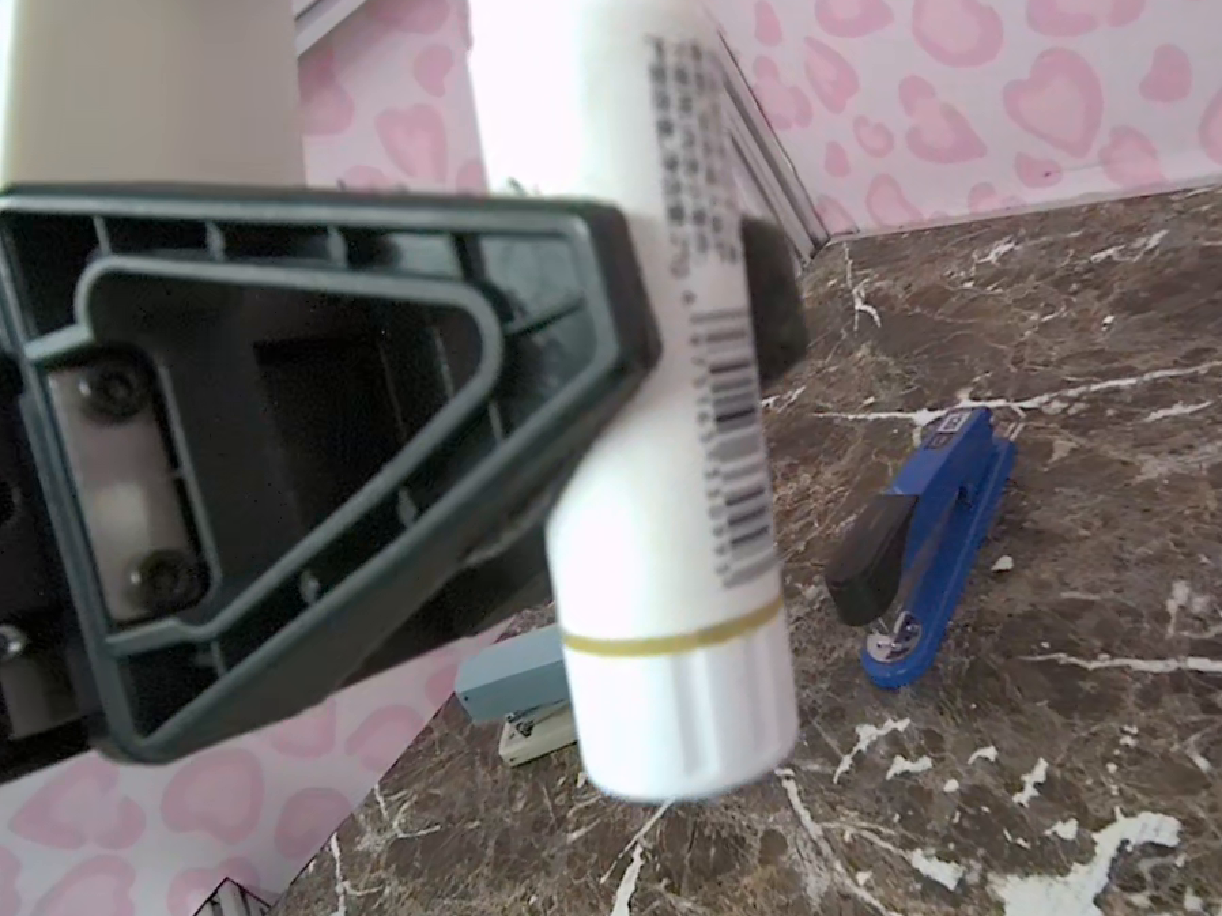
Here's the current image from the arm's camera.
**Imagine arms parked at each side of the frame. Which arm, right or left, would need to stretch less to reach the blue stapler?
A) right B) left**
A) right

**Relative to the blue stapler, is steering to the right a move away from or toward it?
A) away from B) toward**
B) toward

